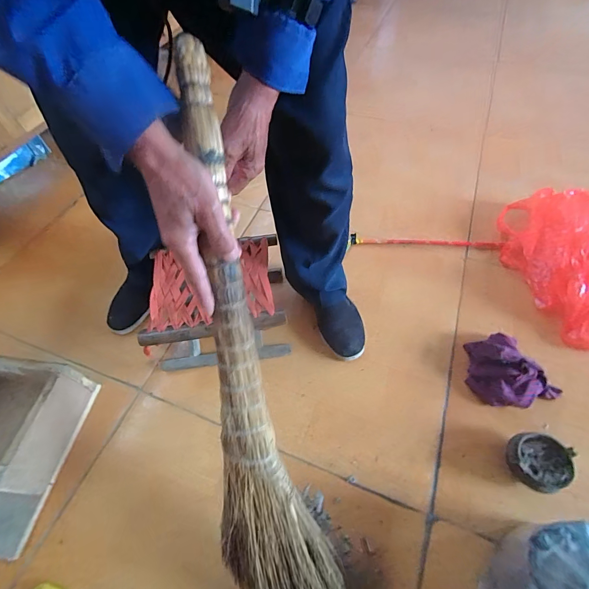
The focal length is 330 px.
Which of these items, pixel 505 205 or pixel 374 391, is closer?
pixel 374 391

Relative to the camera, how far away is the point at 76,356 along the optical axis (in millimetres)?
766

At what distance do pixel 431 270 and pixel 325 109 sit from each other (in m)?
0.589

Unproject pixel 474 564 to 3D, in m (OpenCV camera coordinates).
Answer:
(0.310, 0.465, 0.562)

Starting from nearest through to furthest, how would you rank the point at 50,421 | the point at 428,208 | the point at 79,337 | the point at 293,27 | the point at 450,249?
the point at 293,27 → the point at 50,421 → the point at 79,337 → the point at 450,249 → the point at 428,208

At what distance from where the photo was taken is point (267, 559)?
411 mm

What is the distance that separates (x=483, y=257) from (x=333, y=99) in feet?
2.172

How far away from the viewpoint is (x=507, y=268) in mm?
838

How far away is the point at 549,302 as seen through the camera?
0.762 meters

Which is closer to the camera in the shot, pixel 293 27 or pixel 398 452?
pixel 293 27

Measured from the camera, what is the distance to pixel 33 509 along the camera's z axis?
0.578 metres

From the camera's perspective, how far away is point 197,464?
2.126ft

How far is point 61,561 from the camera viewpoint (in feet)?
1.759

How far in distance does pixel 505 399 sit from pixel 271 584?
511 mm

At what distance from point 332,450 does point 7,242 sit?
52.01 inches

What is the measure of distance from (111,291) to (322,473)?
67.3 cm

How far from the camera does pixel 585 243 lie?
777 millimetres

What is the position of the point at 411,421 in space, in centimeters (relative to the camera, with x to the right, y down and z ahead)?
(23.2, 25.3, 65.0)

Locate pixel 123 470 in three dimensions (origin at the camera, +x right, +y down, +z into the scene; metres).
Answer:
(-0.327, 0.336, 0.622)

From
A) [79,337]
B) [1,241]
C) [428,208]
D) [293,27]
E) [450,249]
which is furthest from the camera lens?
[1,241]

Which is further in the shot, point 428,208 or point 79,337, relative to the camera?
point 428,208

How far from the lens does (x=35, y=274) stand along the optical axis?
950 millimetres

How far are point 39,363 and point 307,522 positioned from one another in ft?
1.845
